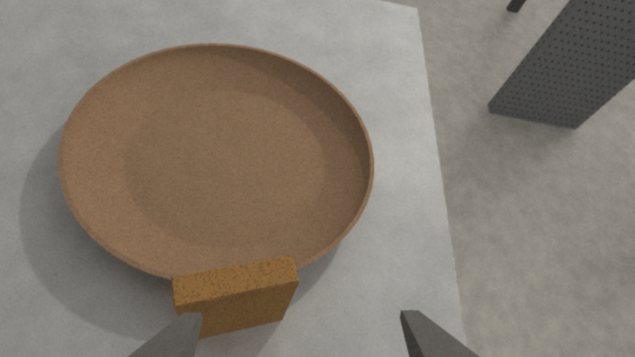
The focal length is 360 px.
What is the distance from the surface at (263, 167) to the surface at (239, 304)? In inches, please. 5.8 inches
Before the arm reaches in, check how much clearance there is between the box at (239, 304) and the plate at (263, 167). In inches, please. 0.2 inches
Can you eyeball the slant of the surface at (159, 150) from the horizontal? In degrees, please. 0°
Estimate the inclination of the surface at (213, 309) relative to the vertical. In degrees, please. 0°
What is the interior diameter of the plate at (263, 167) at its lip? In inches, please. 9.1 inches
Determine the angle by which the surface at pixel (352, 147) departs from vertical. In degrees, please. 54°
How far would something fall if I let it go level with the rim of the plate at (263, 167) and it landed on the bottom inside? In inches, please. 0.9 inches
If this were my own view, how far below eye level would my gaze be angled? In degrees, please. 53°
